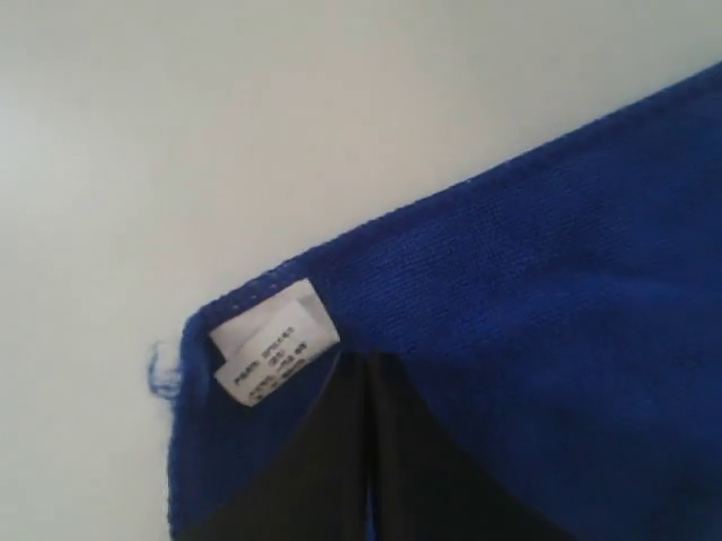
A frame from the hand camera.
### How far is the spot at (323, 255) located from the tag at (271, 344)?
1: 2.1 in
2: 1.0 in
2

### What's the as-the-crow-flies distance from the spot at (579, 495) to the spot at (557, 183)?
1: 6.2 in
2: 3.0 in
2

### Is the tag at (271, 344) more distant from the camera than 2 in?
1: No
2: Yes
2

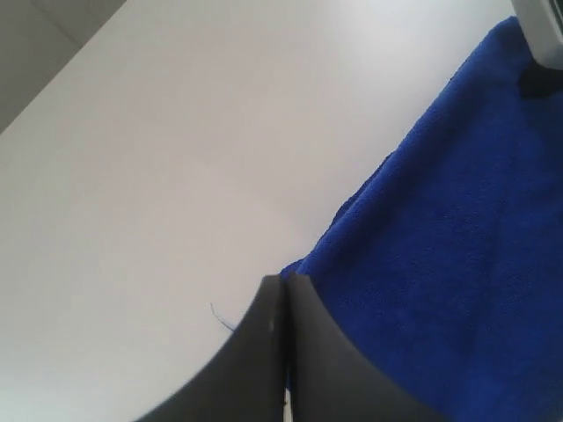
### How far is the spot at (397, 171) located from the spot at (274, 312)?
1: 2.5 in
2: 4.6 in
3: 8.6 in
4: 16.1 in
3

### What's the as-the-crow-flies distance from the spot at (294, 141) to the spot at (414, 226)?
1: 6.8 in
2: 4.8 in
2

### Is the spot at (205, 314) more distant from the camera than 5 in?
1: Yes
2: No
1

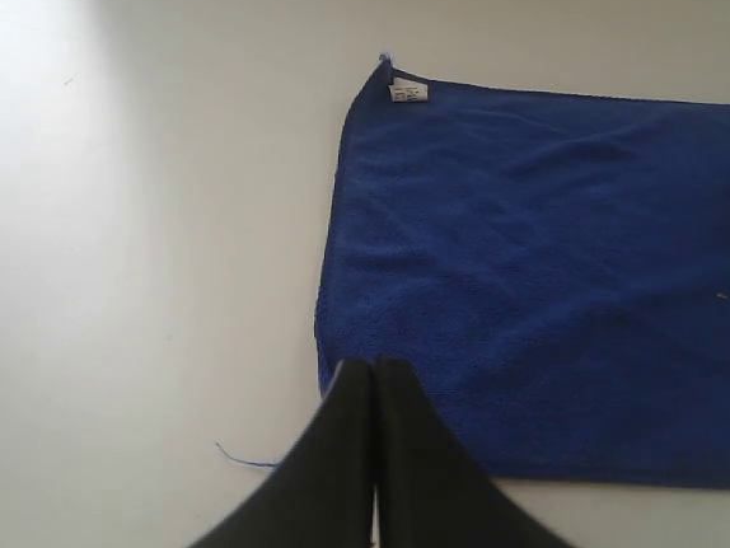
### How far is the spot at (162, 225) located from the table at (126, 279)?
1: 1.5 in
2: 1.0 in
1

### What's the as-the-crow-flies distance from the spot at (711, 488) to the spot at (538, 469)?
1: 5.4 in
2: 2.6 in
2

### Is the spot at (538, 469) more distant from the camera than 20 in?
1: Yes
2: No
2

